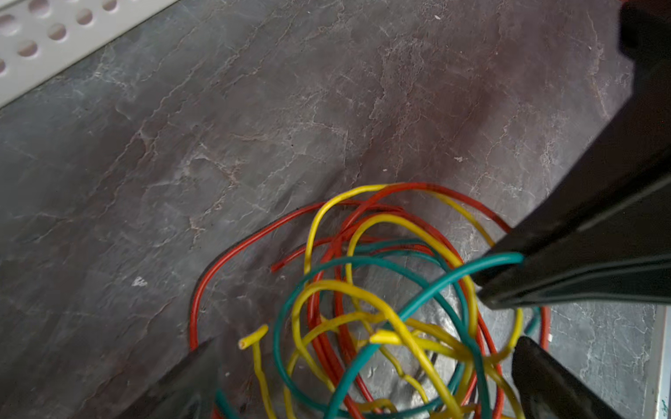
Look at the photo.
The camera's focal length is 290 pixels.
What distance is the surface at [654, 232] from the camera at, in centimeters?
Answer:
6.1
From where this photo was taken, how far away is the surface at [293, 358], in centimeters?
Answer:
15.7
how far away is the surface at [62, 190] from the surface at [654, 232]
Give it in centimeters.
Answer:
23.2
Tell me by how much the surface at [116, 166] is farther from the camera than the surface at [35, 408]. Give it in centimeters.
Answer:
3.2
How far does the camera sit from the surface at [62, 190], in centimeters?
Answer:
16.2
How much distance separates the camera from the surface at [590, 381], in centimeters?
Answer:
18.2
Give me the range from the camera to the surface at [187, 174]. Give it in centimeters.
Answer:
17.5
